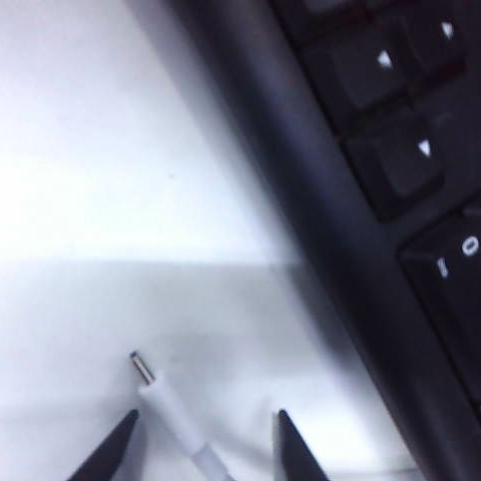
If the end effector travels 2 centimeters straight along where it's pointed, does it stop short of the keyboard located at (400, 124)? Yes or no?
Yes
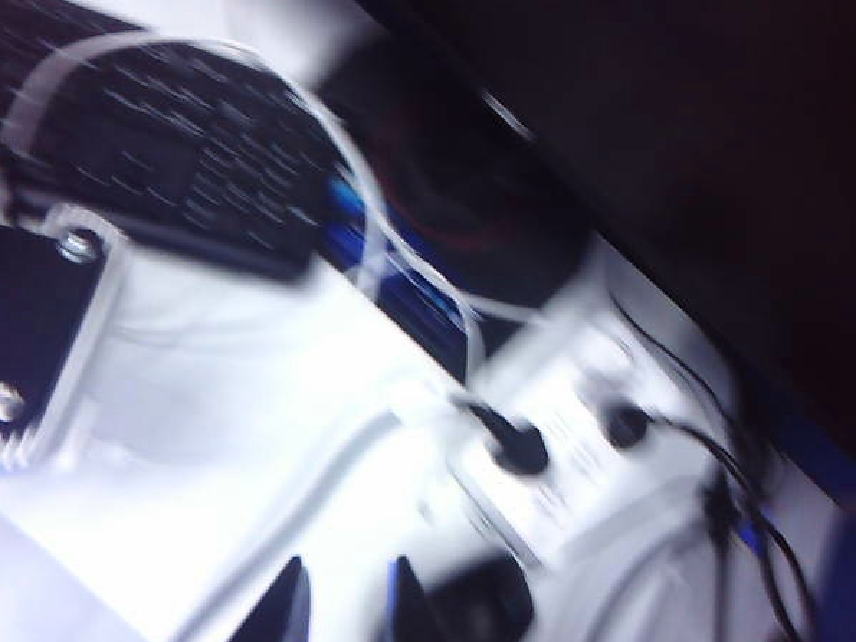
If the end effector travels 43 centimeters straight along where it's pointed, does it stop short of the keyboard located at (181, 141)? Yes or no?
No
